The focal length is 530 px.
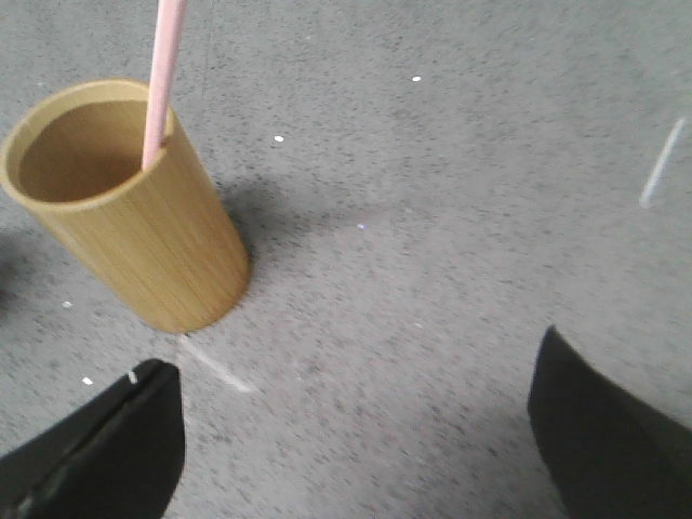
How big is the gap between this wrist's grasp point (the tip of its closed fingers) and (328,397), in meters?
0.194

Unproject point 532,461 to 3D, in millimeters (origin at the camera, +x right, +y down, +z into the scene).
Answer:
(96, 109, 272)

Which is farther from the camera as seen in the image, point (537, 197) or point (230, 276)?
point (537, 197)

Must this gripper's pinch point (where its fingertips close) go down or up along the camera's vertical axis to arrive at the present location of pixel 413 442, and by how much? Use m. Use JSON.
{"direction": "down", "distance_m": 0.072}

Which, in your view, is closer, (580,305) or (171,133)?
(171,133)

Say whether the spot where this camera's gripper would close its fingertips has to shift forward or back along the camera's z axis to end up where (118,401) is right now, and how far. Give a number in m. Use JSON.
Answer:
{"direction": "back", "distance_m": 0.024}

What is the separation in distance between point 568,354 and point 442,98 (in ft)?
1.111

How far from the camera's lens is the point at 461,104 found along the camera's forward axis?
41.1 cm

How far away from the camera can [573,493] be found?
0.097 meters

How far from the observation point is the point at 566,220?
1.129ft

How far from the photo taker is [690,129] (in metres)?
0.370

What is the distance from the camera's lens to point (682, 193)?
1.129 feet

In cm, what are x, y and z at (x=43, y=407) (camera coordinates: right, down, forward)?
(-17.9, 9.6, 32.2)

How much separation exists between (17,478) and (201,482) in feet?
0.783

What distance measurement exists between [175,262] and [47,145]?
0.279 feet

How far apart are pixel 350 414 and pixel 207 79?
316mm

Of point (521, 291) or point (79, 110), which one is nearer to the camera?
point (79, 110)

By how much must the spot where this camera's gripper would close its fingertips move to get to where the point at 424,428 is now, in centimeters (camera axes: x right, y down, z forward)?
(4.1, 6.6, 17.0)

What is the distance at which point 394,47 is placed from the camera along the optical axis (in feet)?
1.501

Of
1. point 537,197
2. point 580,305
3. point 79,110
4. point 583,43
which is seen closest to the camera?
point 79,110

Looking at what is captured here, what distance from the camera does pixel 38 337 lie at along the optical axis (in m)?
0.348

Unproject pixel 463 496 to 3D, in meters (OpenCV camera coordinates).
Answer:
(0.060, 0.125, 0.268)

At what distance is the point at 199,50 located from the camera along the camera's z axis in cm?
48.8

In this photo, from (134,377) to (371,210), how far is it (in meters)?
0.277

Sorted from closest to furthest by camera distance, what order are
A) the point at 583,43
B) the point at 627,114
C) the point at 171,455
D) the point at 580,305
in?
1. the point at 171,455
2. the point at 580,305
3. the point at 627,114
4. the point at 583,43

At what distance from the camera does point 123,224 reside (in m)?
0.240

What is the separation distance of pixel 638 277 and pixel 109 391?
309mm
